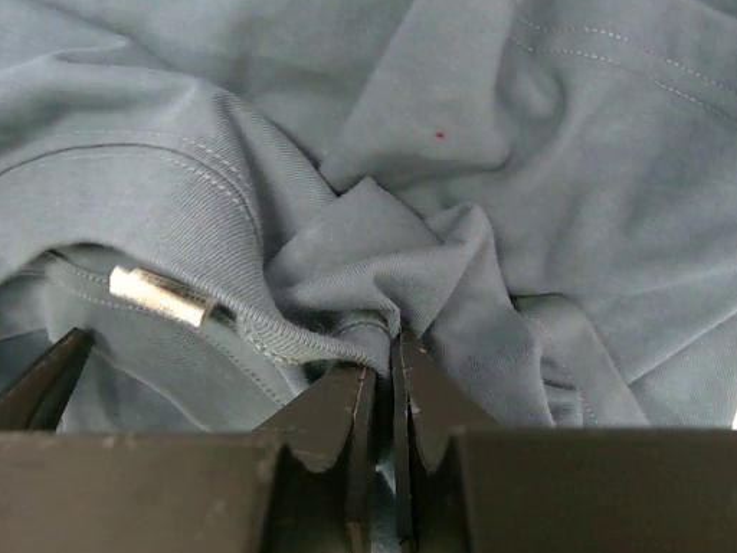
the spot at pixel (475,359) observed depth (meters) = 0.149
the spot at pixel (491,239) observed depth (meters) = 0.155
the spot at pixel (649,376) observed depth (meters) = 0.175
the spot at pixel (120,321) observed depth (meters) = 0.176
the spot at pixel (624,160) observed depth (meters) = 0.153
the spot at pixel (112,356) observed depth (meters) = 0.182
